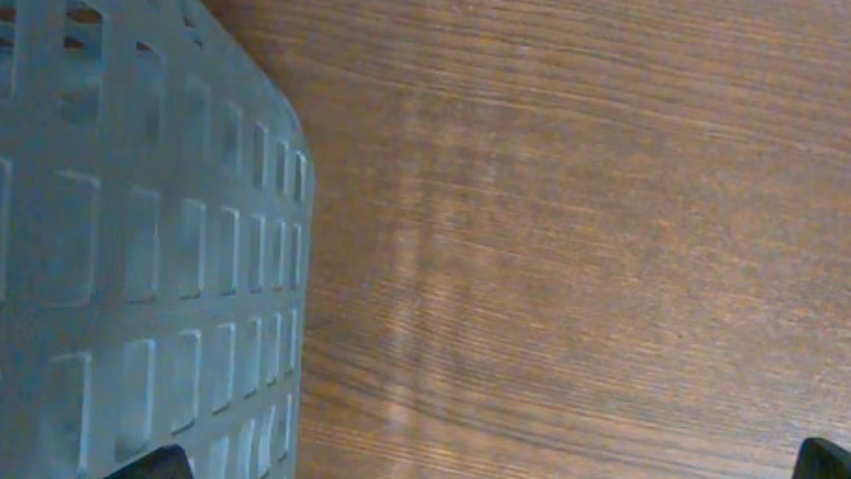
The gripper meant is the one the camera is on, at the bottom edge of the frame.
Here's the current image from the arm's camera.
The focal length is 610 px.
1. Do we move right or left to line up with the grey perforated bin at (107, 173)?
Left
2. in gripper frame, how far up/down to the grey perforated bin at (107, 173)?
33 millimetres up
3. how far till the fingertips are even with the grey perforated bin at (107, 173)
~53 millimetres
